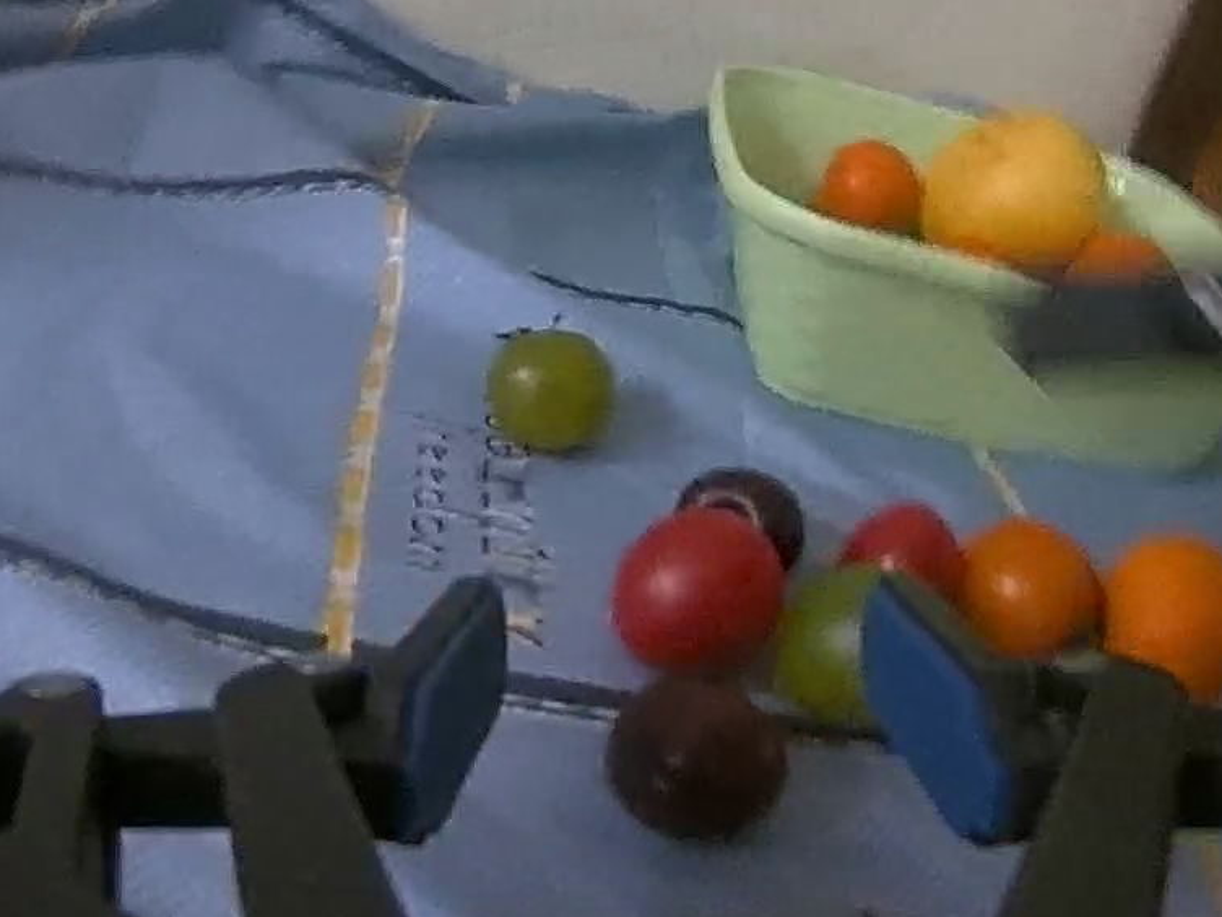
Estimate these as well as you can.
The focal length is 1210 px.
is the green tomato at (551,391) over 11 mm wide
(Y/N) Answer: Y
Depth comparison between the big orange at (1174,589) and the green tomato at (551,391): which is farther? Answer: The green tomato
